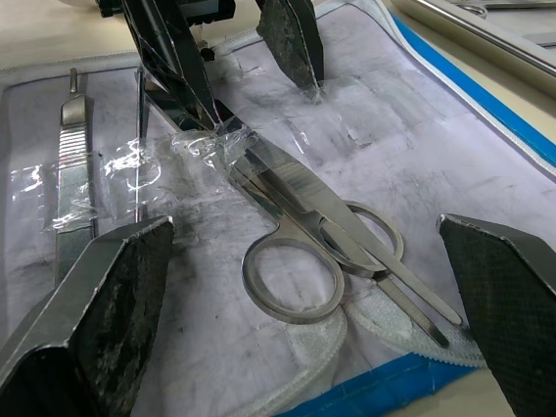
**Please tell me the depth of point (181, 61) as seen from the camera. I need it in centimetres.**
Roughly 12.8 cm.

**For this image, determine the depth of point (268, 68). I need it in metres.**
0.168 m.

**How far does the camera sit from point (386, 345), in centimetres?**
8.9 cm from the camera.

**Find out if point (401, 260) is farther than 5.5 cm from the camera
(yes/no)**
Yes

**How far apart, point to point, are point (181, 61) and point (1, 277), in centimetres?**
~8.4 cm

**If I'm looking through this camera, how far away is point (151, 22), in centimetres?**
Close to 13.2 cm.

